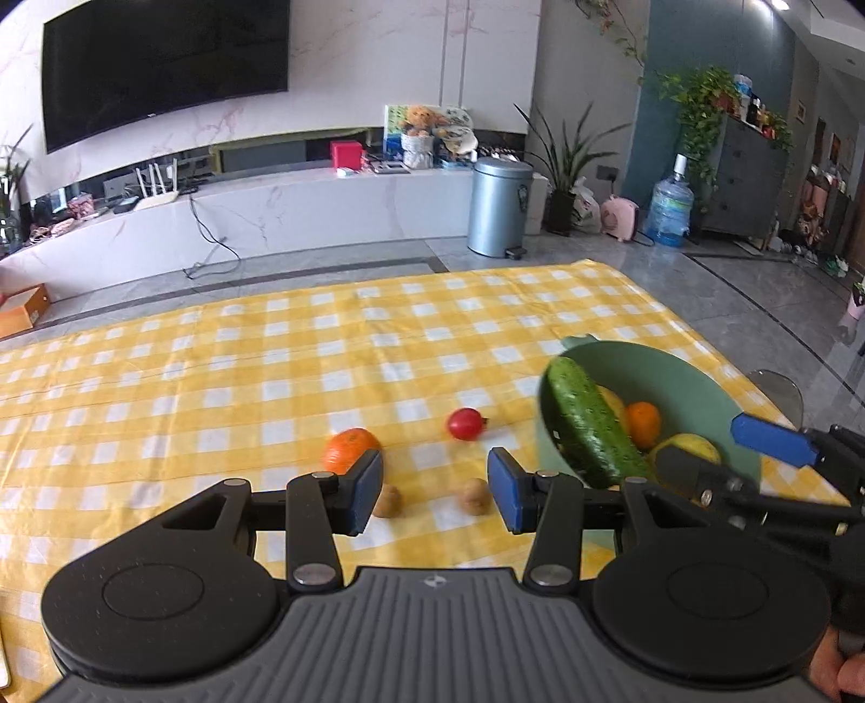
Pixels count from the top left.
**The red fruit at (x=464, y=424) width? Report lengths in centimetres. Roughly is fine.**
About 3cm

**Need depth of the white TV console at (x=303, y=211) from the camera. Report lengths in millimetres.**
About 1531mm

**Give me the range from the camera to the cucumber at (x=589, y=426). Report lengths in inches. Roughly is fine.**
About 10in

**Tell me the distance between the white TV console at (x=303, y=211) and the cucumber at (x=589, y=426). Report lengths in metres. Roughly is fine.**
About 1.57m

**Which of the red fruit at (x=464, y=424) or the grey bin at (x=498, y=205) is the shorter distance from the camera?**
The red fruit

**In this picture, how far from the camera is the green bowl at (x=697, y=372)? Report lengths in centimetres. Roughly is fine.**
About 31cm

